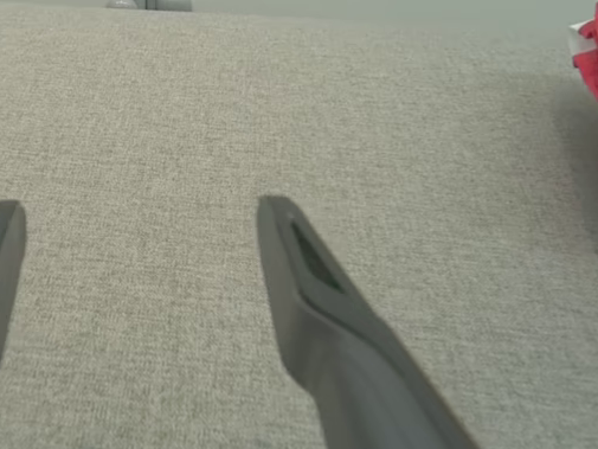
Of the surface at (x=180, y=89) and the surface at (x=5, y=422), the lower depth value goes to the surface at (x=5, y=422).
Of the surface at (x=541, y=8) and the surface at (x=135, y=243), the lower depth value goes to the surface at (x=135, y=243).
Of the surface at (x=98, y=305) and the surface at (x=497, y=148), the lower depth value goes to the surface at (x=98, y=305).
